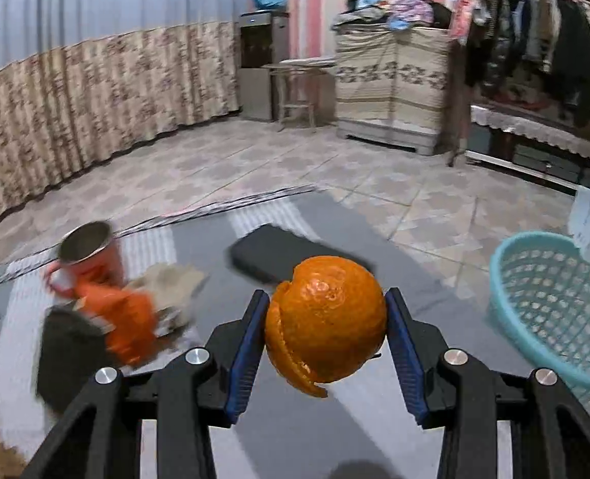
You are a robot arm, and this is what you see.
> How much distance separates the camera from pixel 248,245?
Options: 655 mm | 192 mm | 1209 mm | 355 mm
355 mm
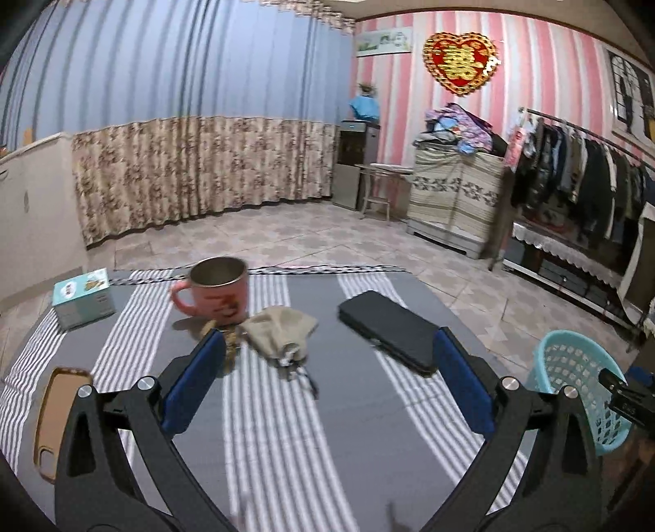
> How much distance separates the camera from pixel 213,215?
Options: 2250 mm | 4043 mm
2250 mm
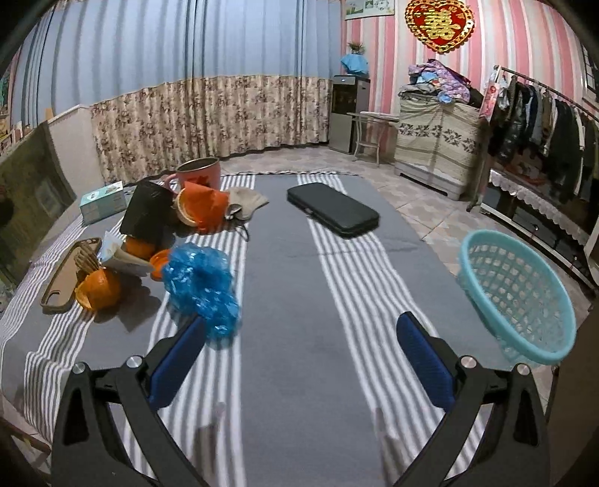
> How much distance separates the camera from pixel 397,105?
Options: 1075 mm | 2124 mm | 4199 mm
2124 mm
